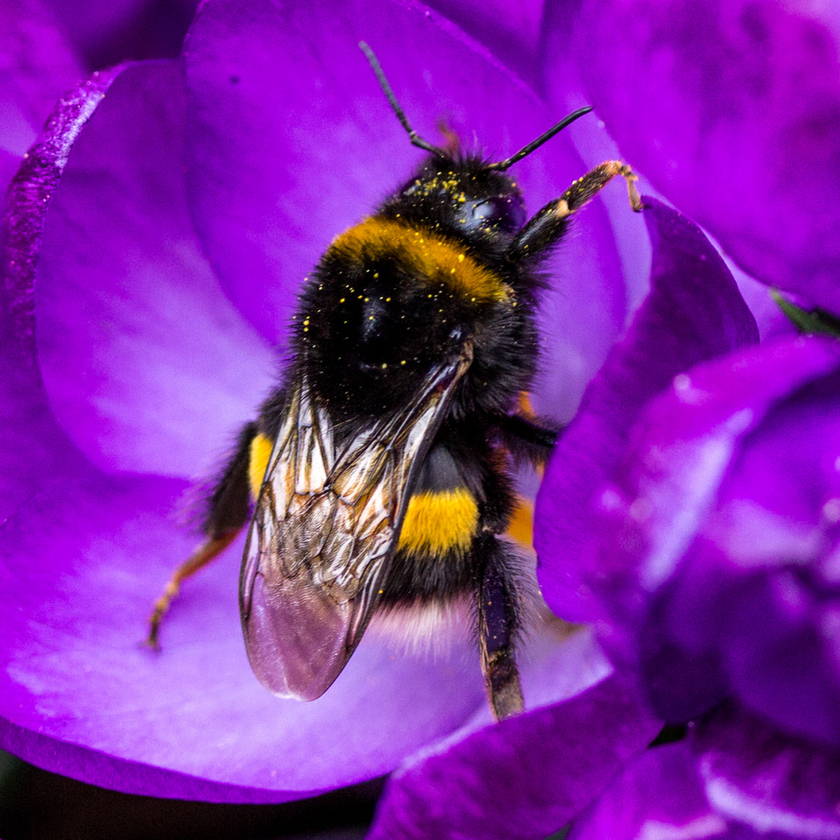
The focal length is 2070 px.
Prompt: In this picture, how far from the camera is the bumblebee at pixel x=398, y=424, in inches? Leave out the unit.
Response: 2.8

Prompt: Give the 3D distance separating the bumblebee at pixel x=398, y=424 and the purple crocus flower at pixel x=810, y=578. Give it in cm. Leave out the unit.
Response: 2.1

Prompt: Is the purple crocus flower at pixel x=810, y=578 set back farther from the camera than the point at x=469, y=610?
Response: Nope.

